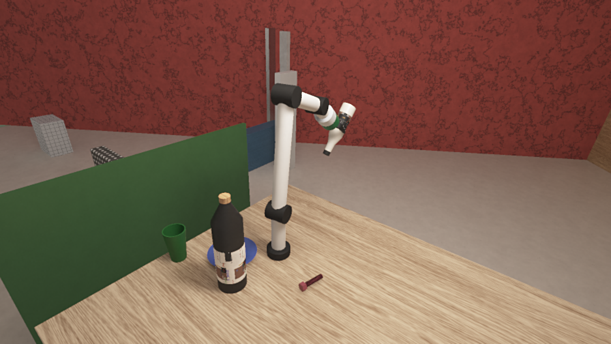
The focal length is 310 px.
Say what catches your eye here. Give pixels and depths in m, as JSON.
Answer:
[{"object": "bolt", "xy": [309, 282], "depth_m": 0.946}, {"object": "cup", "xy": [176, 241], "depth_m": 0.982}, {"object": "bottle", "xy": [337, 133], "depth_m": 1.300}]

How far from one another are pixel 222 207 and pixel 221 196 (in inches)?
1.14

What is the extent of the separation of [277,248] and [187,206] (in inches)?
24.52

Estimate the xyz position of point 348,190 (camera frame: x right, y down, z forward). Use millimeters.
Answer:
(379, 158, 2718)

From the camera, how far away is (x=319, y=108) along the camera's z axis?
105.1 cm

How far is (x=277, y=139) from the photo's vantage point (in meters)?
0.905

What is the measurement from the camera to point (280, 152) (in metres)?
0.913

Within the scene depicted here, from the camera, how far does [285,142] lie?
0.903 metres

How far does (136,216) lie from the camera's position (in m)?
1.264

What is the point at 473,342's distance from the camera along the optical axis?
0.806 metres

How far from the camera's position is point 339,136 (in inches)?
51.45

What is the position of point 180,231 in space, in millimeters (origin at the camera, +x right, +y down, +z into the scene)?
(-417, 199, 1037)

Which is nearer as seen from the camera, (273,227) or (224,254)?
(224,254)

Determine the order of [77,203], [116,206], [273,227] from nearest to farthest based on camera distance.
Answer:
[273,227]
[77,203]
[116,206]

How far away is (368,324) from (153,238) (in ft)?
3.250

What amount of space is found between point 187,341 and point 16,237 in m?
0.668

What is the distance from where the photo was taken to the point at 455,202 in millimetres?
2595

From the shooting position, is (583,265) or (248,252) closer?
(248,252)
